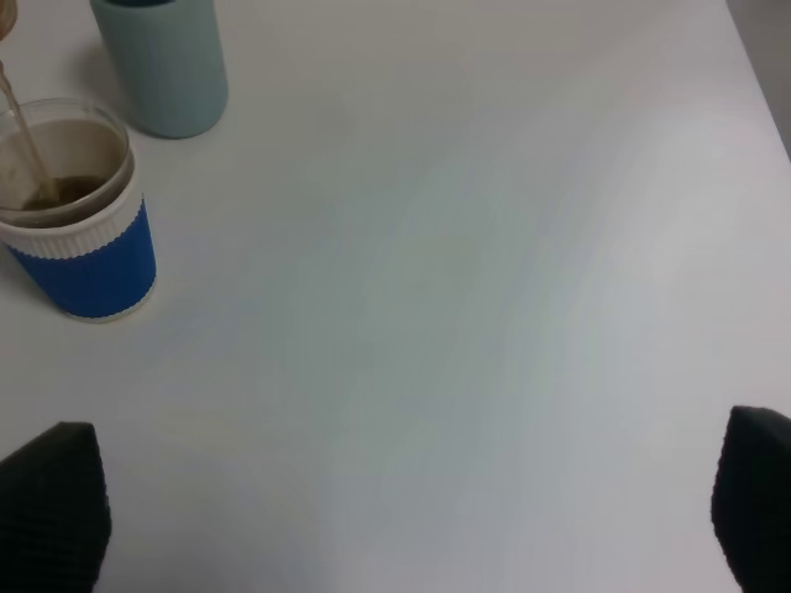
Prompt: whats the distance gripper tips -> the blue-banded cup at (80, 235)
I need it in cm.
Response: My estimate: 24.5 cm.

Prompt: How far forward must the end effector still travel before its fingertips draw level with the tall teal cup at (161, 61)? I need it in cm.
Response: 32.8 cm.

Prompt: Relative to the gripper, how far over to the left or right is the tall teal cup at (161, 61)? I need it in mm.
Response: Should be 129 mm left.

